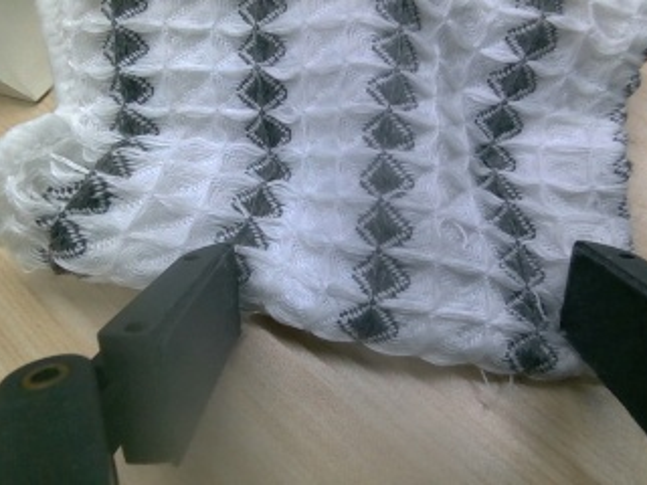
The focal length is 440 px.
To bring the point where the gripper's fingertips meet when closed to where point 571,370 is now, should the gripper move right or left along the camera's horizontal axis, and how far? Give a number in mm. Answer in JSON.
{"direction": "right", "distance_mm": 34}

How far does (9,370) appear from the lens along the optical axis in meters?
0.10

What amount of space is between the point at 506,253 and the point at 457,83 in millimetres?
38

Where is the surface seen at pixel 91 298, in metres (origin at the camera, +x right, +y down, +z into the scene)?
(-0.057, 0.014, 0.113)

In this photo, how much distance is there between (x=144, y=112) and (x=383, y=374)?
0.08 m

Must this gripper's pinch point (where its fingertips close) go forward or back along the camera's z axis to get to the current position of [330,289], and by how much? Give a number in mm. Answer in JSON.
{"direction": "back", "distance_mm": 27}

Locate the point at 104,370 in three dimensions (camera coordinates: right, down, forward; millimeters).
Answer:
(-30, 18, 63)

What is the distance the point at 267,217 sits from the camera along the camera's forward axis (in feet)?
0.30

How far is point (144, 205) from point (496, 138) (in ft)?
0.25

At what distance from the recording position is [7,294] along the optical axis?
115mm

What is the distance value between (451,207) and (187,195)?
5.4 cm

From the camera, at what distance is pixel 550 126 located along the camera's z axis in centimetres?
9.3

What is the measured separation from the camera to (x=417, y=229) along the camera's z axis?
83 millimetres

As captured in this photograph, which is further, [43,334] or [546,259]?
[43,334]

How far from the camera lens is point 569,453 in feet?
0.29

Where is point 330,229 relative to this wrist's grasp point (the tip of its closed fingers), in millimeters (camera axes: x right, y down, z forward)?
(-17, -9, -24)

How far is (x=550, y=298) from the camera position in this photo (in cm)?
8.2

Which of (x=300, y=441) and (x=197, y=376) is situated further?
(x=300, y=441)

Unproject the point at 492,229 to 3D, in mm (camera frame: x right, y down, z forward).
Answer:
(34, -3, 86)

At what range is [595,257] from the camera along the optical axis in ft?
0.24

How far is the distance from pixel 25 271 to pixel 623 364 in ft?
0.44

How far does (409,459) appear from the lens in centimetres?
9.0

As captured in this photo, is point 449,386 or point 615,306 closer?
point 615,306

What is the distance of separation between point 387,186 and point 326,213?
13 mm

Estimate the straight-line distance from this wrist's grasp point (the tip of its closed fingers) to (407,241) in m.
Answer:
0.03
